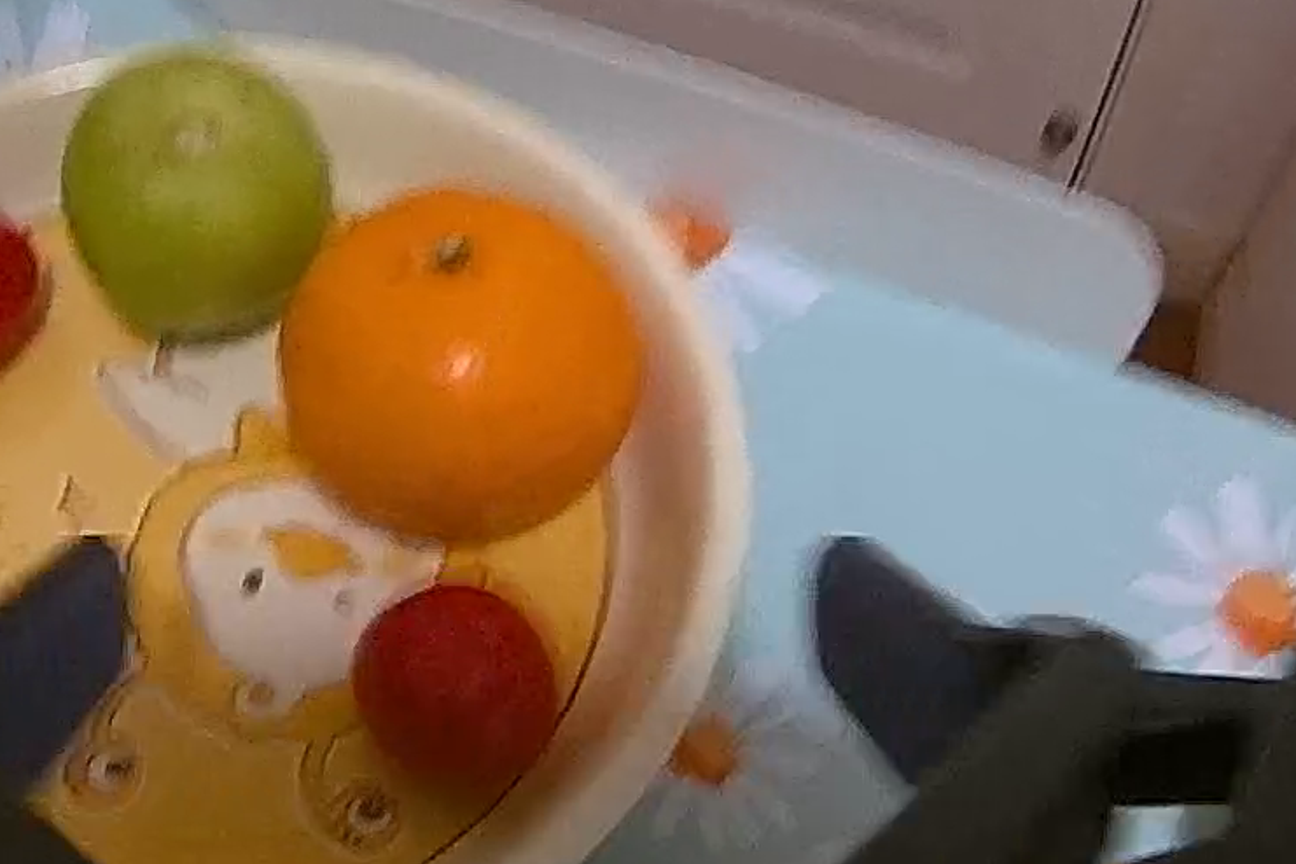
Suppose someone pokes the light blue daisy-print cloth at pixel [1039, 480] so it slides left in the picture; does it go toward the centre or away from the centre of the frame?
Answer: toward the centre
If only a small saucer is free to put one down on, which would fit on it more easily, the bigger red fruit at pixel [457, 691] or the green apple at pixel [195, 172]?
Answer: the bigger red fruit
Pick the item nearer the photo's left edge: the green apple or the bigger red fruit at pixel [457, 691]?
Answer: the green apple
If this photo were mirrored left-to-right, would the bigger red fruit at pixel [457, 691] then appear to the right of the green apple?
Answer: no
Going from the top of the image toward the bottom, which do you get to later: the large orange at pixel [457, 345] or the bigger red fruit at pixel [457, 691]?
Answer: the bigger red fruit
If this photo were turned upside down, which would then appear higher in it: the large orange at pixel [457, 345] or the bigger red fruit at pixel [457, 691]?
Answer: the bigger red fruit
